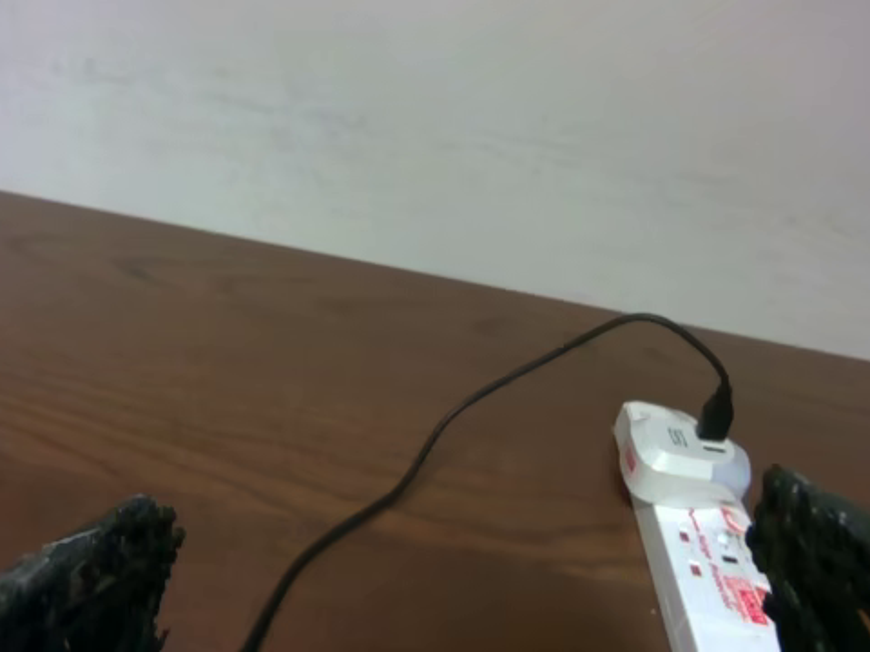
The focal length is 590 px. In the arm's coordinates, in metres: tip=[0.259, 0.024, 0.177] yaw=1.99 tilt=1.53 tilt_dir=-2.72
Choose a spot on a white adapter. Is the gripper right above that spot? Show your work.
White adapter: pixel (684, 471)
Where the gripper would land: below the picture
Gap right in the picture ≈ 0.157 m
Gap up in the picture ≈ 0.191 m
Picture right, in the arm's axes = (cos(yaw), sin(yaw)) = (cos(1.99), sin(1.99)) = (-0.407, 0.913)
Picture up, in the arm's axes = (-sin(yaw), cos(yaw)) = (-0.913, -0.407)
Move = gap right × picture right + gap up × picture up = 0.157 × (-0.407, 0.913) + 0.191 × (-0.913, -0.407) = (-0.238, 0.066) m
Goal = tip + move = (0.259, 0.024) + (-0.238, 0.066) = (0.021, 0.090) m
Length of the move = √((-0.238)² + 0.066²) = 0.247 m
Lined up (within 0.02 m)? 0.247 ≥ 0.02, so no
